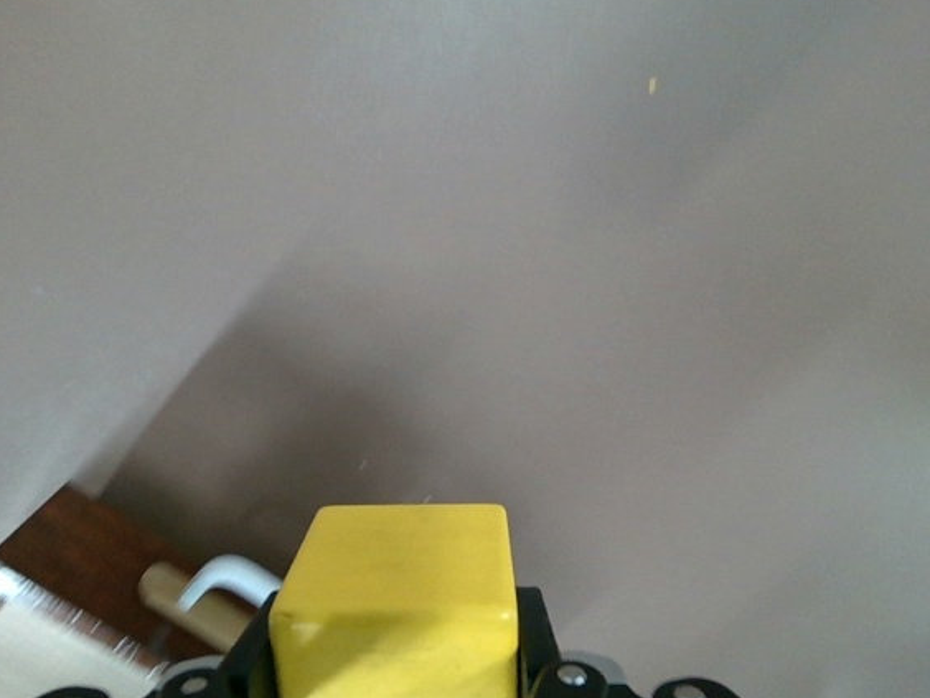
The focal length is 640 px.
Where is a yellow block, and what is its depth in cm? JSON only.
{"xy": [393, 619], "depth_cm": 12.6}
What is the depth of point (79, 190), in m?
0.385
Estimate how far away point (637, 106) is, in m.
0.395
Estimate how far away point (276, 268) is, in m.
0.410
